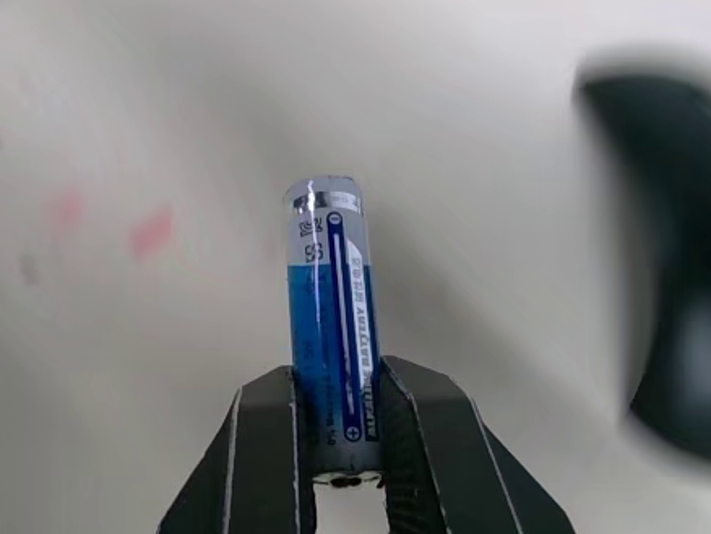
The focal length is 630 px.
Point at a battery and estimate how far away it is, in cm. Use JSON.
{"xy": [330, 307], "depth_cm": 9.5}
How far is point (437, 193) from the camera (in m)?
0.157
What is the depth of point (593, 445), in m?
0.147
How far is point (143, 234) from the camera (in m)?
0.143
